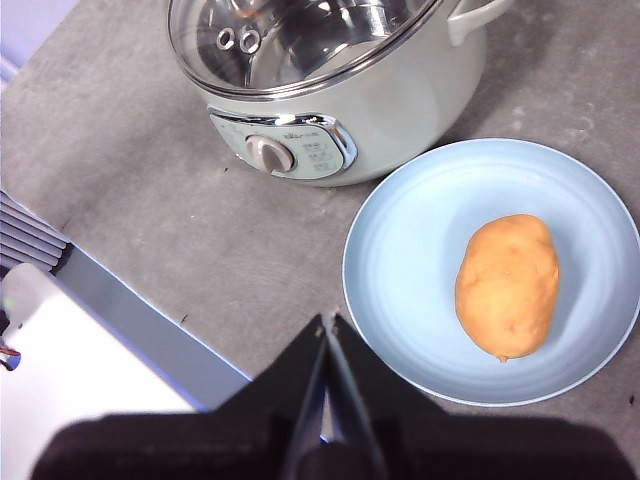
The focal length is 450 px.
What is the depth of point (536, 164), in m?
0.346
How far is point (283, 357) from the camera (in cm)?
10.1
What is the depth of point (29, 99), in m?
0.660
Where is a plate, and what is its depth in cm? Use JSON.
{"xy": [420, 251], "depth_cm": 36.0}
